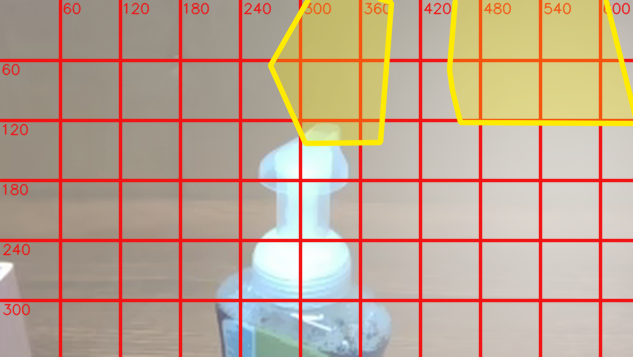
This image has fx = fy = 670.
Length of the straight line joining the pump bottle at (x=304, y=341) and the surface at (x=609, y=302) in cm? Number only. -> 30.3
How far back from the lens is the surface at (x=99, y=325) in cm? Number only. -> 43.4
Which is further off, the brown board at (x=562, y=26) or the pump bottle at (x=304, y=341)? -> brown board
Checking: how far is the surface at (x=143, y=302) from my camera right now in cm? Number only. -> 46.3
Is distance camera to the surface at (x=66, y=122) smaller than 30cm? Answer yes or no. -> No.
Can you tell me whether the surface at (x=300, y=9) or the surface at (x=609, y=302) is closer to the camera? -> surface at (x=609, y=302)
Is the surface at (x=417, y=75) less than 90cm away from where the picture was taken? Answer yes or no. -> Yes.
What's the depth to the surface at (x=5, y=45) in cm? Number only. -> 57.7
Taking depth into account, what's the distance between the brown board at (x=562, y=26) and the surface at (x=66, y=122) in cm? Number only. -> 44.4
